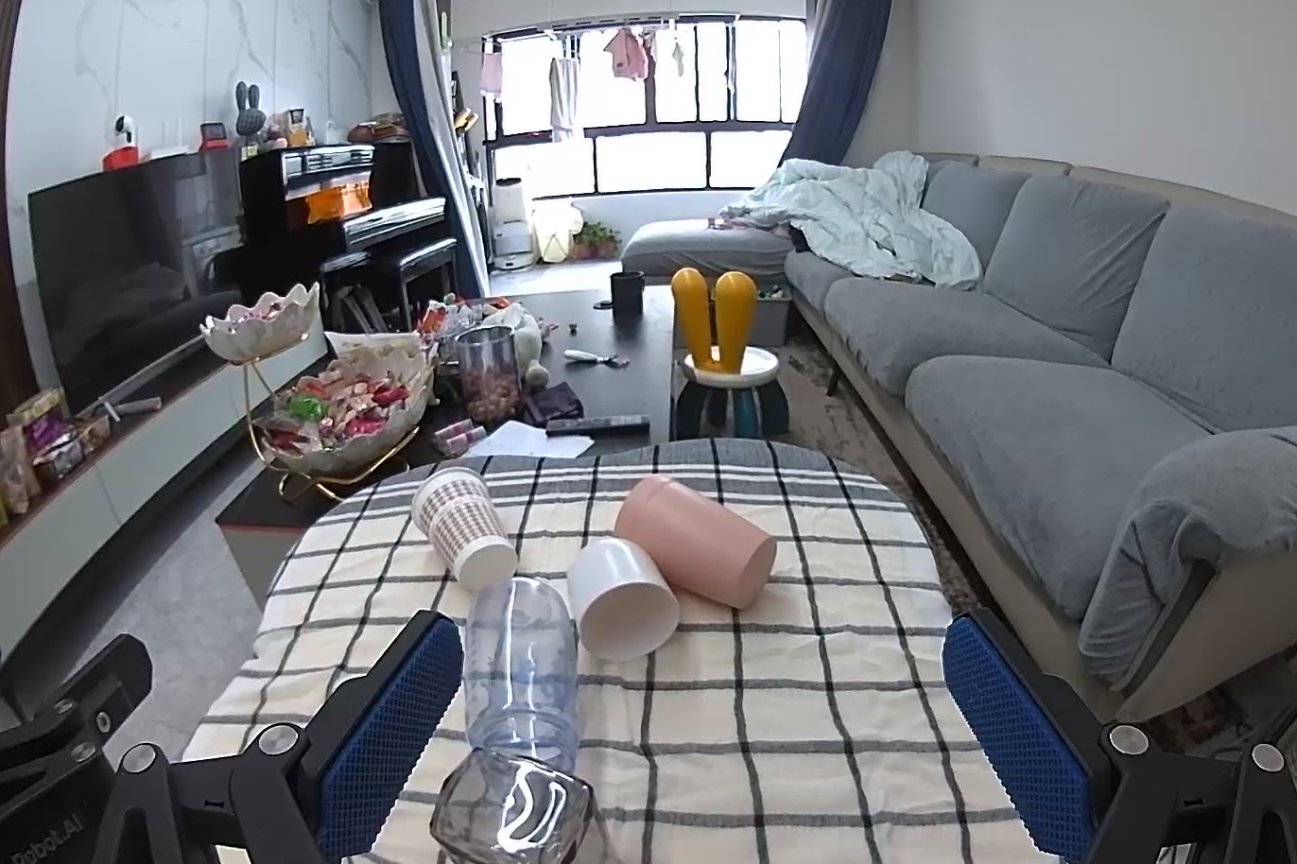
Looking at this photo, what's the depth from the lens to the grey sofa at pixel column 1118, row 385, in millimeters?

1038 mm

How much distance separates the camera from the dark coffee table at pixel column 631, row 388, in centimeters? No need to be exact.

103 cm

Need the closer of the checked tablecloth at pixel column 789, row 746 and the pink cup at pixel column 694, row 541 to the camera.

the checked tablecloth

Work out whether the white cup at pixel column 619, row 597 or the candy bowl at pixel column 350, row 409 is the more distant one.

the candy bowl

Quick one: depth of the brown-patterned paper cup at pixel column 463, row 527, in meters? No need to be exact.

0.42 m

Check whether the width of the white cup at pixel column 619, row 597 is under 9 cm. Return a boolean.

true

